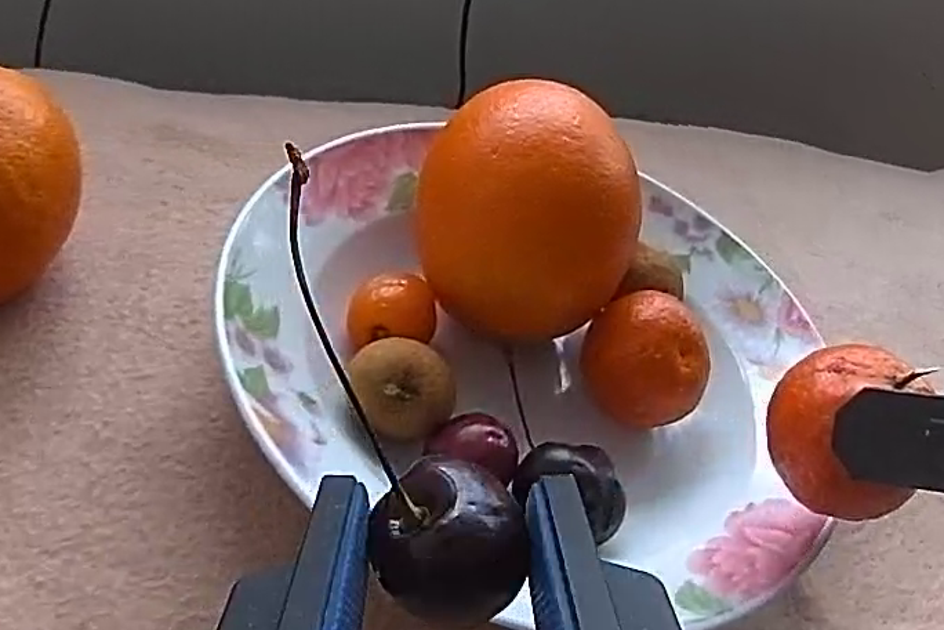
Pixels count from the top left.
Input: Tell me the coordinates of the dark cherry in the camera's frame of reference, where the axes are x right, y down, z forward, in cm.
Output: [0.0, 3.6, 11.4]
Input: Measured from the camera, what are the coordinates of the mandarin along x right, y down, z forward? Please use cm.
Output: [7.4, 3.2, 16.5]
